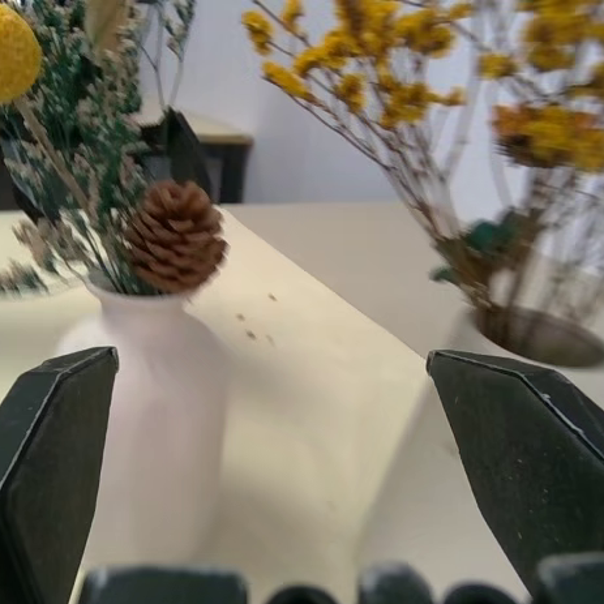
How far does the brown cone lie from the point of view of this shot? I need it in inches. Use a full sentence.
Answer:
From where the picture was taken, the brown cone is about 7 inches away.
